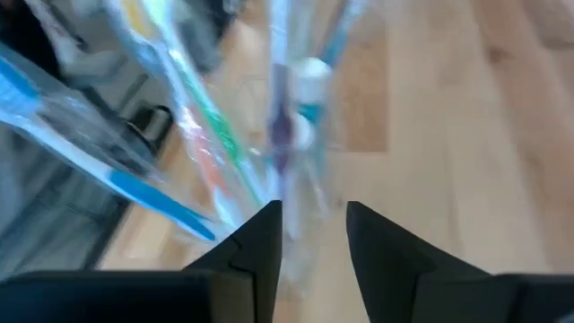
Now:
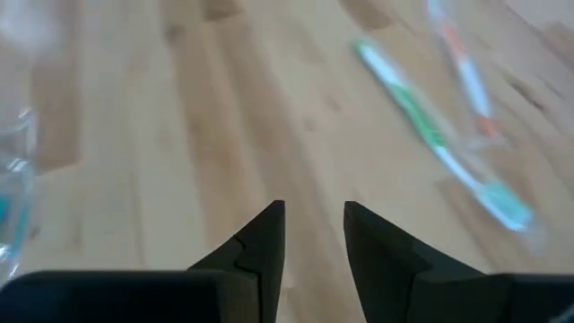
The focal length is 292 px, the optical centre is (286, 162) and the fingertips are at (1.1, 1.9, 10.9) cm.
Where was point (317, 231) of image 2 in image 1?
out of view
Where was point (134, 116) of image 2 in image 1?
[448, 128]
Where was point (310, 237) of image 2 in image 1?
out of view
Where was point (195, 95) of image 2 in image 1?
[530, 125]
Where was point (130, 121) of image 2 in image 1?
[444, 132]
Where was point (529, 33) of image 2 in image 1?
out of view
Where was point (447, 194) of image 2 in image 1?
out of view
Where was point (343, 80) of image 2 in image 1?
out of view
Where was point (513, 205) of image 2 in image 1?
out of view
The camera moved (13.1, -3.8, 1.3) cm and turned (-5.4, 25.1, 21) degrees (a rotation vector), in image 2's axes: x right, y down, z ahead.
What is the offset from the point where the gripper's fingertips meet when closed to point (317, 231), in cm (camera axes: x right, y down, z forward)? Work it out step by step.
Same point in image 1: out of view, so can't triangulate
Depth ≈ 18.9 cm
Right of the camera = (x - centre x) · depth / focal length = (317 - 286) · 18.9 / 292 = 2.0 cm
Down from the camera = (y - centre y) · depth / focal length = (231 - 162) · 18.9 / 292 = 4.5 cm
Offset = (right, down, depth) - fingertips = (2.0, 4.5, 18.9) - (1.1, 1.9, 10.9) = (0.9, 2.6, 8.0) cm
Is that point where the fingertips would close? no
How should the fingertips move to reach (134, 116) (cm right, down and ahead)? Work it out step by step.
Same point in image 1: (448, 128)
Lens distortion: small
With the camera's turn undone = (448, 128) rotated by (5.4, -25.1, -21) degrees = (285, 77)
Disparity in x = 285 - 134 = 151 px
Pixels from centre = 285 - 286 = -1 px
Depth = (focal length · move right - pixels from centre · move ahead) / disparity = (292 · 13.1 - (-1) · 1.3) / 151 = (3825.2 - (-1.3)) / 151 = 3826.5 / 151 = 25.3 cm
Right of the camera ≈ -13.3 cm
Down from the camera ≈ -4.0 cm
Offset = (right, down, depth) - fingertips = (-13.3, -4.0, 25.3) - (1.1, 1.9, 10.9) = (-14.4, -5.9, 14.4) cm
Is that point where the fingertips would close? no
